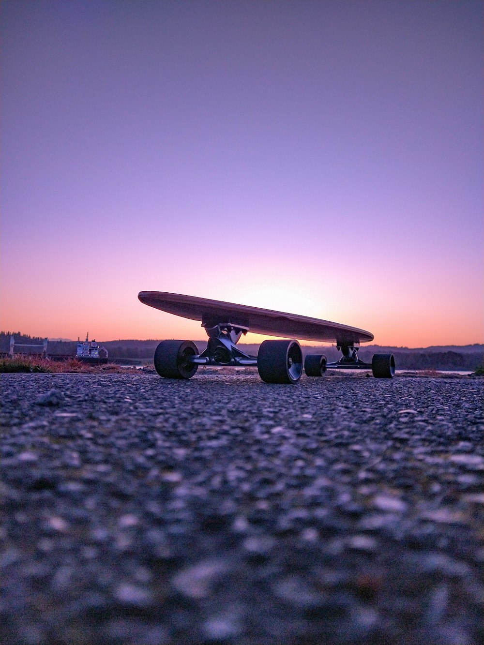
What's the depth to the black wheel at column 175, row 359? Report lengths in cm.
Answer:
Its depth is about 77.9 cm.
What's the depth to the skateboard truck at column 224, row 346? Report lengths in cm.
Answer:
Its depth is about 81.2 cm.
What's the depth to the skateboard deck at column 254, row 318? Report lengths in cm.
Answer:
Its depth is about 82.5 cm.
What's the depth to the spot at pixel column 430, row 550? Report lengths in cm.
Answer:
Its depth is about 26.9 cm.
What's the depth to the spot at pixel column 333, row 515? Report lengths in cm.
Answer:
Its depth is about 28.5 cm.
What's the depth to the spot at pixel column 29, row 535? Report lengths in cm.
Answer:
Its depth is about 27.2 cm.
